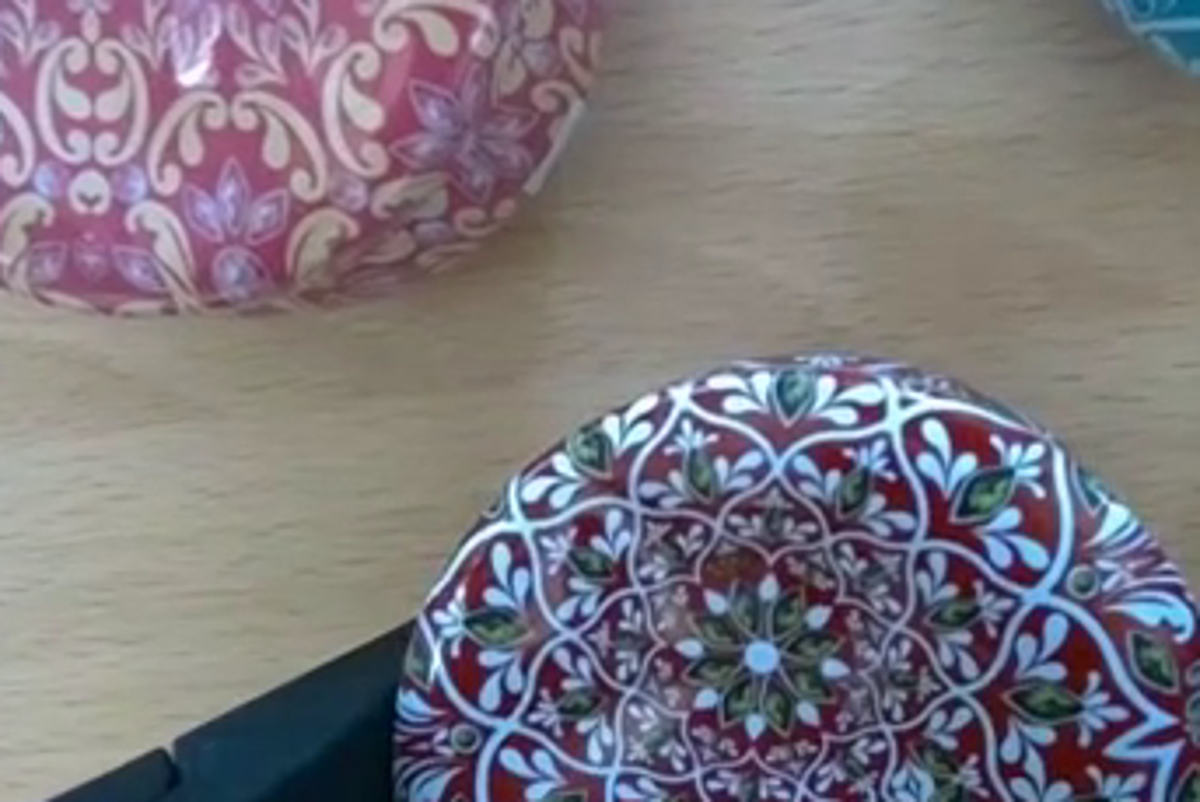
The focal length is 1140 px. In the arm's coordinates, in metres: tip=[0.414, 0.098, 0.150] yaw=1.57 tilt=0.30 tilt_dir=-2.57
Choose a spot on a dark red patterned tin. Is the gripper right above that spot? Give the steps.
Dark red patterned tin: at (813, 716)
Where the gripper would land: (825, 663)
Offset right in the image ≈ 0.002 m
Offset up in the image ≈ 0.005 m (measured in the arm's xy plane; from this camera angle, the point appears below the landing spot)
Image right, in the arm's axes = (cos(yaw), sin(yaw)) = (cos(1.57), sin(1.57)) = (0.001, 1.000)
Image up, in the arm's axes = (-sin(yaw), cos(yaw)) = (-1.000, 0.001)
Move = offset right × image right + offset up × image up = 0.002 × (0.001, 1.000) + 0.005 × (-1.000, 0.001) = (-0.005, 0.002) m
Goal = tip + move = (0.414, 0.098) + (-0.005, 0.002) = (0.409, 0.100) m
Length of the move = √((-0.005)² + 0.002²) = 0.005 m
Lined up (within 0.02 m)? 0.005 < 0.02, so yes
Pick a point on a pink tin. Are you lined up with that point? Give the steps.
Pink tin: at (166, 36)
Where the gripper would land: (825, 663)
Offset right in the image ≈ -0.043 m
Offset up in the image ≈ 0.052 m
Image right, in the arm's axes = (cos(yaw), sin(yaw)) = (cos(1.57), sin(1.57)) = (0.001, 1.000)
Image up, in the arm's axes = (-sin(yaw), cos(yaw)) = (-1.000, 0.001)
Move = offset right × image right + offset up × image up = -0.043 × (0.001, 1.000) + 0.052 × (-1.000, 0.001) = (-0.052, -0.043) m
Goal = tip + move = (0.414, 0.098) + (-0.052, -0.043) = (0.362, 0.055) m
Length of the move = √((-0.052)² + (-0.043)²) = 0.067 m
Lined up (within 0.02 m)? 0.067 ≥ 0.02, so no
